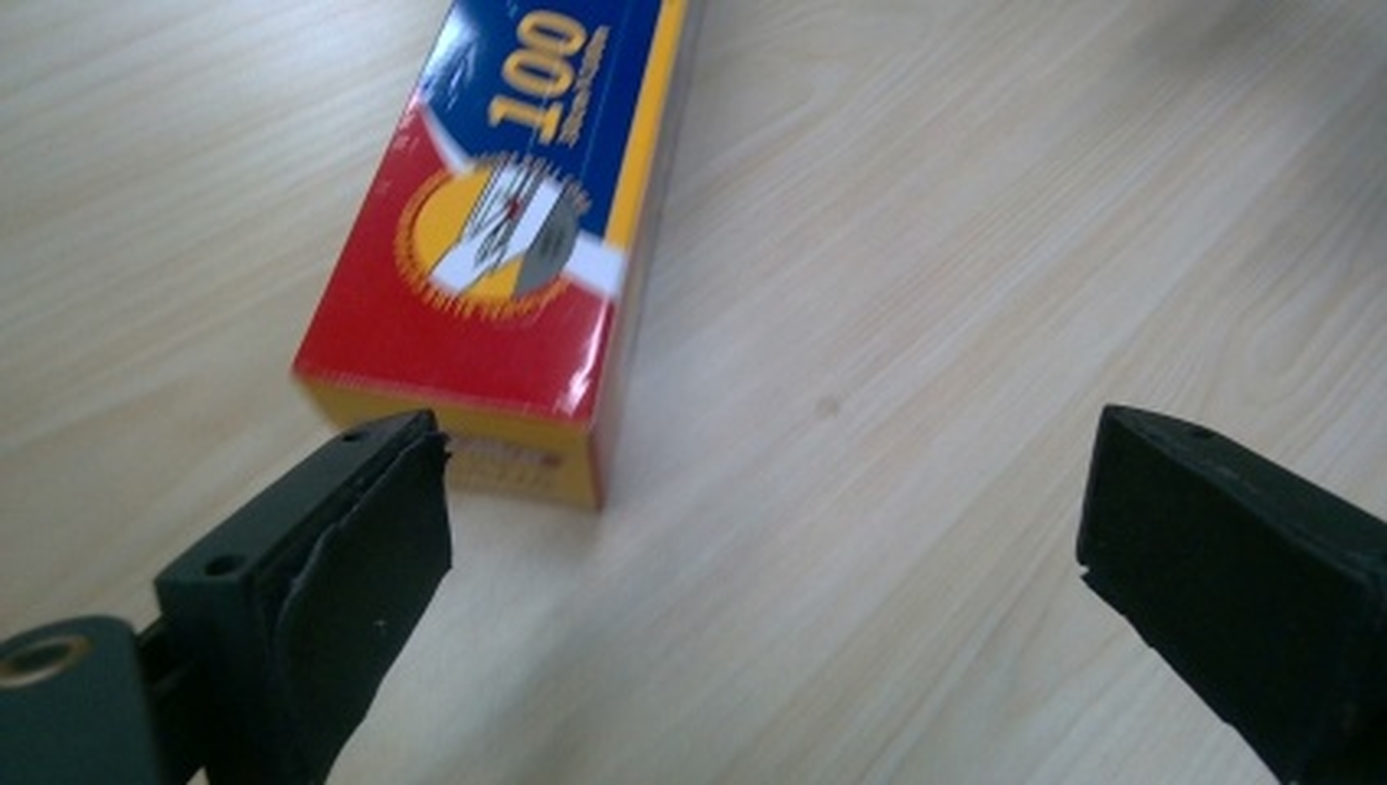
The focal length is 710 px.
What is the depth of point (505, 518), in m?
0.166
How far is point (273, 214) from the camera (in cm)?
19.3
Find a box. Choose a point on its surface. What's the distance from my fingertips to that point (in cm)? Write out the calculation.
Where the fingertips would meet: pixel (754, 440), depth: about 11.4 cm
Box: pixel (475, 318), depth: about 13.5 cm
Ahead = object depth - fingertip depth = 13.5 - 11.4 = 2.1 cm
Right of the fingertips: about -5.1 cm
Down from the fingertips: about -2.2 cm
Straight-line distance = sqrt(ahead^2 + right^2 + down^2) = sqrt(2.1^2 + (-5.1)^2 + (-2.2)^2) = 5.9 cm
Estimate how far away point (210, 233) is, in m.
0.188
